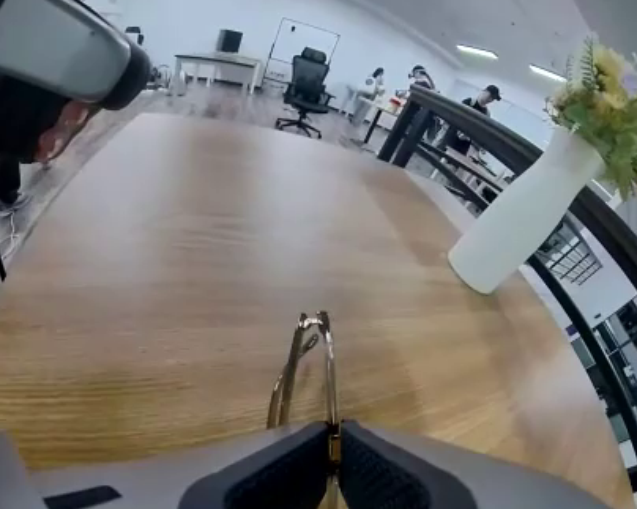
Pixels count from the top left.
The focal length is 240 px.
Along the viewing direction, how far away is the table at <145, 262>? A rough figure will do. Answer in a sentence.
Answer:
I'd say 165 mm.
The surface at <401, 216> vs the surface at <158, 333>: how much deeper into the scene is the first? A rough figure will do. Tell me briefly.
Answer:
251 mm.
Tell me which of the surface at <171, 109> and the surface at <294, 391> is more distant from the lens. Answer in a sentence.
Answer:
The surface at <171, 109> is the more distant one.
